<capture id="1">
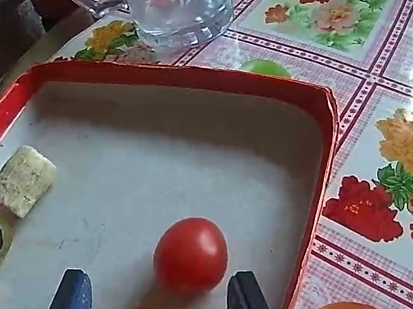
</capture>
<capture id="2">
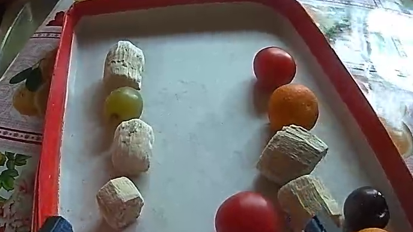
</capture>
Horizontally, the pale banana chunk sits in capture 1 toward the left.
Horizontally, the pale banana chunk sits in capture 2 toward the right.
